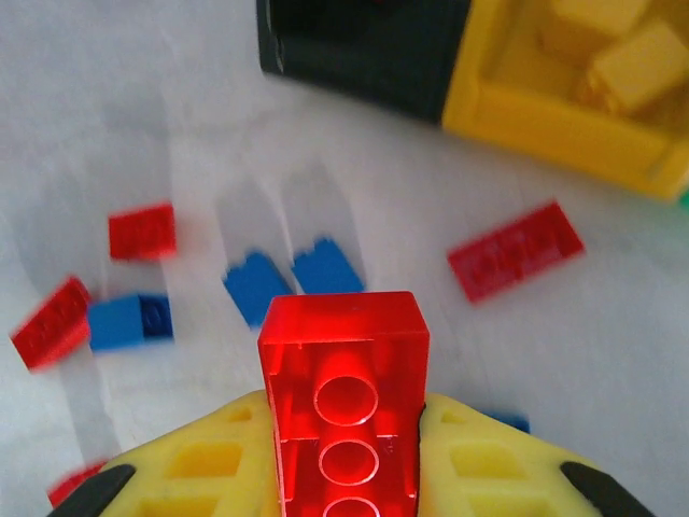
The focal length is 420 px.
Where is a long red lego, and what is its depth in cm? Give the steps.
Pixel: (342, 355)
Opposite edges: (270, 404), (422, 404)
Span in the image = 422 - 270 = 152 px
Actual span: about 2.9 cm
Distance from the camera = focal length * actual span / span in the image = 420 * 2.9 / 152 = 8.0 cm
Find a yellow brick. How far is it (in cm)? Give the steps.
Pixel: (642, 69)
Opposite edges: (615, 45), (652, 106)
Span in the image = sqrt((652 - 615)^2 + (106 - 45)^2) = 71 px
Actual span: about 3.6 cm
Distance from the camera = focal length * actual span / span in the image = 420 * 3.6 / 71 = 21.3 cm
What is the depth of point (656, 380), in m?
0.219
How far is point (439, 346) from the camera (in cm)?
24.7
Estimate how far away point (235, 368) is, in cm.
27.4
